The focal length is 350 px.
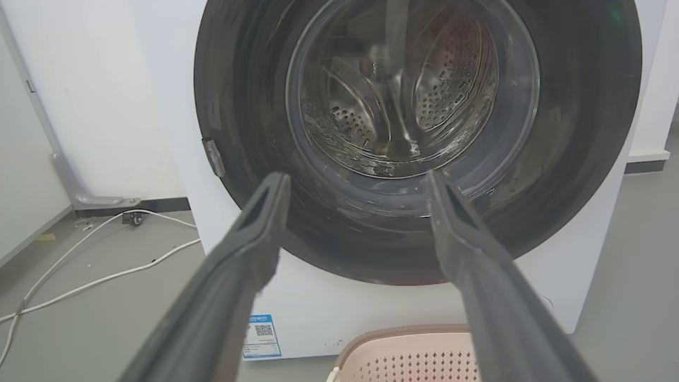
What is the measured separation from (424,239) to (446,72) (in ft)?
0.741

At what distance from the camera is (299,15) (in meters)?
0.365

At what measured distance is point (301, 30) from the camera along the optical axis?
0.379 m

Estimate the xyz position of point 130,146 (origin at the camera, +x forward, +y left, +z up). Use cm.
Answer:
(110.4, 64.6, 13.8)

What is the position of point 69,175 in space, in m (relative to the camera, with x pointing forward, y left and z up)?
(1.143, 0.856, 0.050)

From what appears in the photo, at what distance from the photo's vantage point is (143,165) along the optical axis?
1138 mm

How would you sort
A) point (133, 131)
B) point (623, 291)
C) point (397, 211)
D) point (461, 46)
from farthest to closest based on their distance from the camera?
point (133, 131) > point (623, 291) > point (397, 211) > point (461, 46)

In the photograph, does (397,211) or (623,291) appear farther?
(623,291)

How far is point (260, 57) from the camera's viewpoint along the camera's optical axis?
37.9 centimetres

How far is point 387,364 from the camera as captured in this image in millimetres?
562

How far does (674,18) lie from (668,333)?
866 millimetres

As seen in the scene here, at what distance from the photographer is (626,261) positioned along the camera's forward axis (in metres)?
0.789

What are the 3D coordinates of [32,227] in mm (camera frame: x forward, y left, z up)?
(1031, 873, -103)

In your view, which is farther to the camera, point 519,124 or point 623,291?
point 623,291

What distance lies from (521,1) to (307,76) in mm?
253

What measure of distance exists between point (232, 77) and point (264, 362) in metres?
0.544

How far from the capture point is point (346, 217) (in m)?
0.474

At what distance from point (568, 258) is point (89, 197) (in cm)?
134.7

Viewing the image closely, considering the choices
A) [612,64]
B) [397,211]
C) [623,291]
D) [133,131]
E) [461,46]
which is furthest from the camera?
[133,131]

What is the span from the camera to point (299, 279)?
56.1cm

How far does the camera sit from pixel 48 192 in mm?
1085

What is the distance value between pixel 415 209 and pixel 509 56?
0.237m

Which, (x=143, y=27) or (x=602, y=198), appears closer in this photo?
(x=143, y=27)
